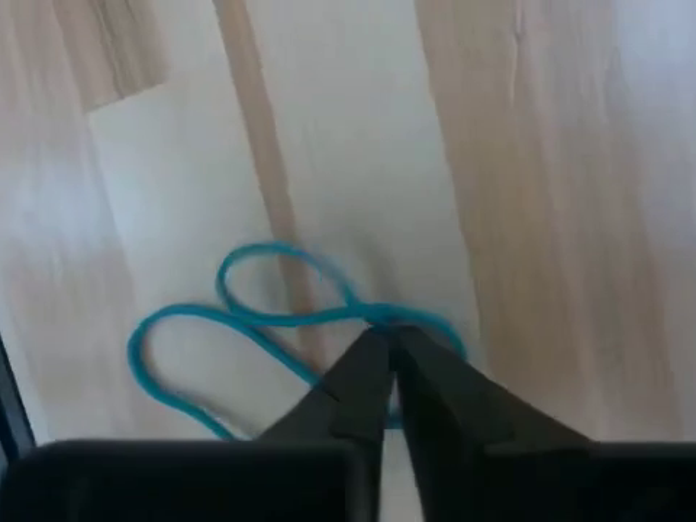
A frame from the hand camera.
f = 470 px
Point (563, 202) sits 0.093 metres from the camera.
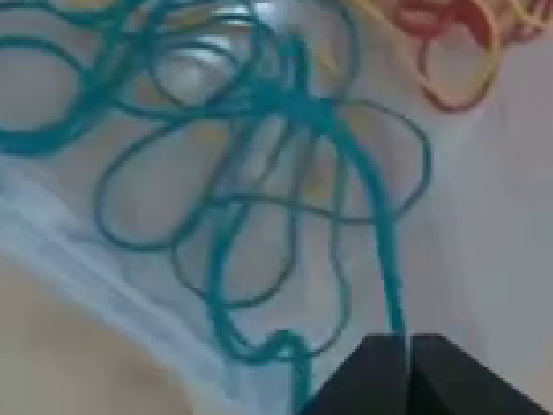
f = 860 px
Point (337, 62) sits 0.235 metres from the camera.
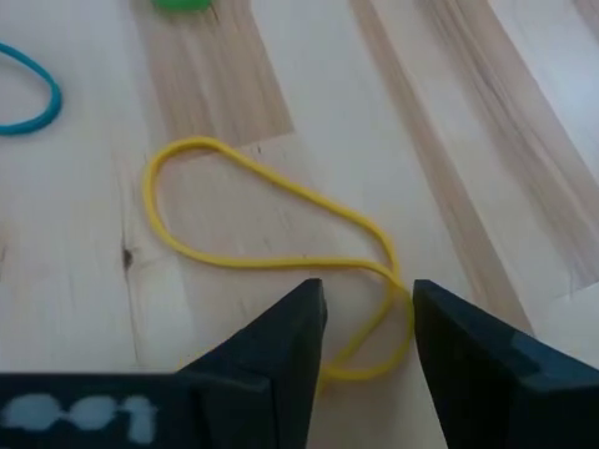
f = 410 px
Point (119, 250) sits 0.104 metres from the camera.
